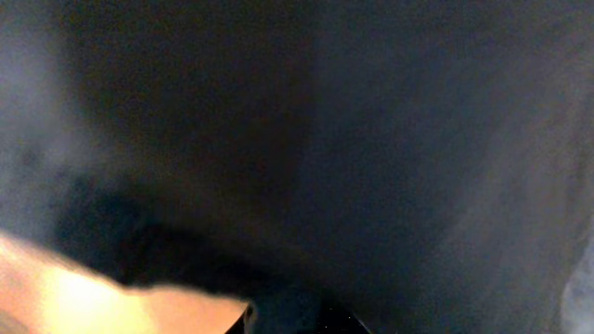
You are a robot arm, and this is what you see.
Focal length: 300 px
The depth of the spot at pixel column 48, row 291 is 3 inches.
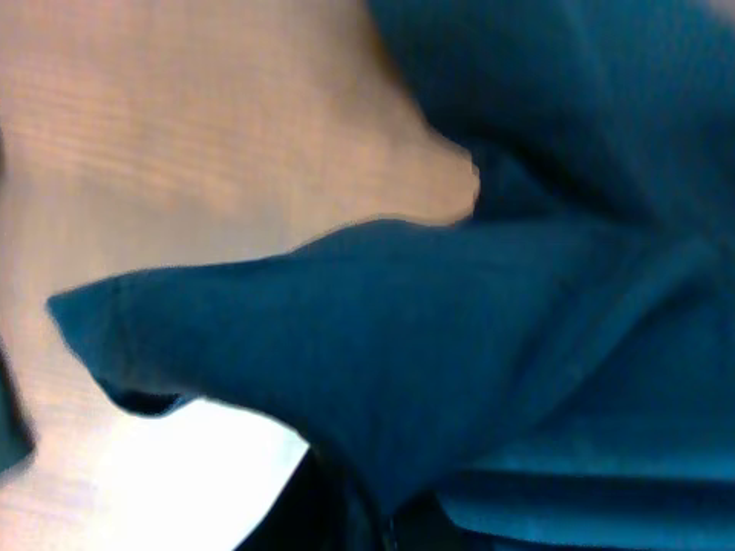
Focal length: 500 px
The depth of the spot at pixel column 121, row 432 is 15 inches.
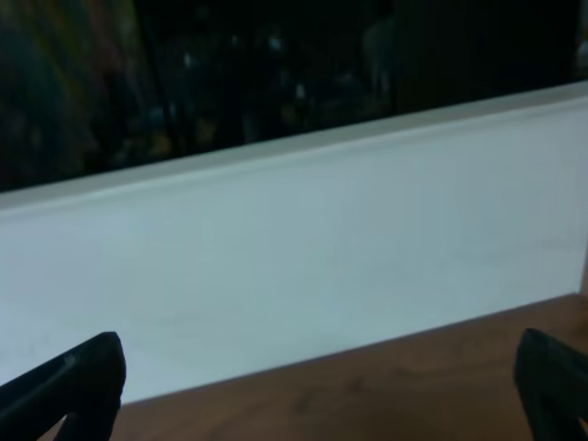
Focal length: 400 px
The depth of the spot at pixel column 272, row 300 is 25 inches.
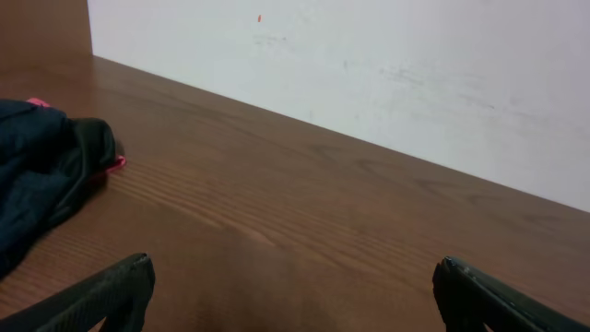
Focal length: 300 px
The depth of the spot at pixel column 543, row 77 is 20 inches.
